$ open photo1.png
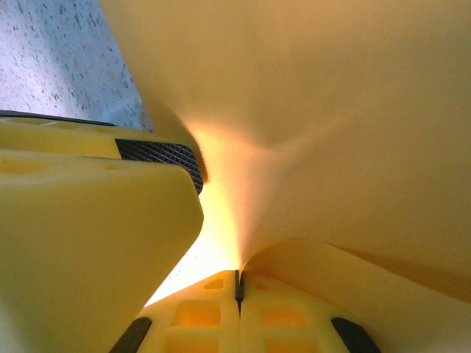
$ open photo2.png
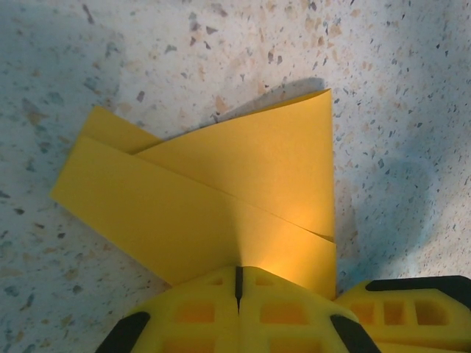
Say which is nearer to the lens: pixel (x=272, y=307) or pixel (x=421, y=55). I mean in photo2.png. That would be pixel (x=272, y=307).
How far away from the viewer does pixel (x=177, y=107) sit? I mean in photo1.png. I'd say 8.1 centimeters.
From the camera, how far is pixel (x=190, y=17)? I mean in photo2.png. Around 6.4 centimeters.
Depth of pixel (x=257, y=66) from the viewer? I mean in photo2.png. I'd say 7.6 centimeters.
